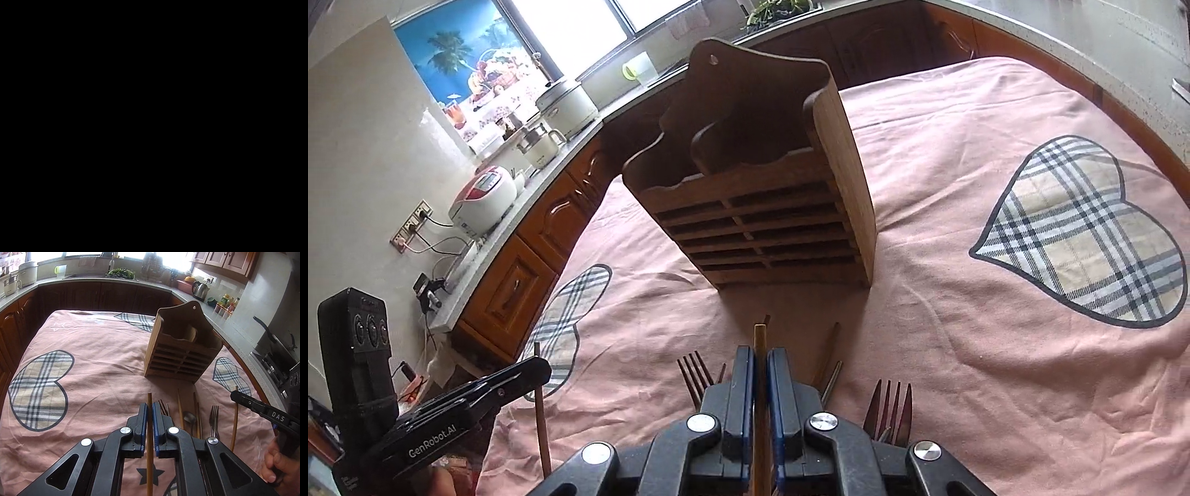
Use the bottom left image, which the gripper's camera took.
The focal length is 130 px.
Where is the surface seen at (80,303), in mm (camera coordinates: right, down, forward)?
(-688, -706, 999)

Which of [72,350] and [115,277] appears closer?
[72,350]

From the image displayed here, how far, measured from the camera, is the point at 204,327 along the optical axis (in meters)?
0.271

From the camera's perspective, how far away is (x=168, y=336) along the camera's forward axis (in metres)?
0.225

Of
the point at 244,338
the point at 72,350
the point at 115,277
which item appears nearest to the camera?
the point at 72,350

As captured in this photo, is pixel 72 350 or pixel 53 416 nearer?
pixel 53 416

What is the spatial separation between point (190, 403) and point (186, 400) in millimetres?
12

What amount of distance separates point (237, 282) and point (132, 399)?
1533mm

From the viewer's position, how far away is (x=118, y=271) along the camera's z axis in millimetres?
1056

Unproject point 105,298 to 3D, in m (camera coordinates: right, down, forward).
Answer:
(-0.432, -0.743, 1.046)

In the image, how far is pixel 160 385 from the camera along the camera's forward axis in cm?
29.5

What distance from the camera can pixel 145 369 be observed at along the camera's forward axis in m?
0.305

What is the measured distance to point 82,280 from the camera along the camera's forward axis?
0.824 metres

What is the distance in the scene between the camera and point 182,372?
0.987 ft

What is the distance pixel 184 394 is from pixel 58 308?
4.629 ft

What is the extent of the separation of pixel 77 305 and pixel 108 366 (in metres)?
1.170

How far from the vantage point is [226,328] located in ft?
2.255

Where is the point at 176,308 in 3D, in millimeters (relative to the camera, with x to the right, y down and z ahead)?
(55, -139, 242)

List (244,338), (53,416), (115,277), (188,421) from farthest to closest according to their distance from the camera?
(115,277), (244,338), (188,421), (53,416)

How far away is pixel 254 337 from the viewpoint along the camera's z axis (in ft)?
2.147

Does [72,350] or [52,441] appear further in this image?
[72,350]

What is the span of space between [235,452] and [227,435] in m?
0.052

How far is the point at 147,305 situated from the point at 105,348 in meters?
1.106
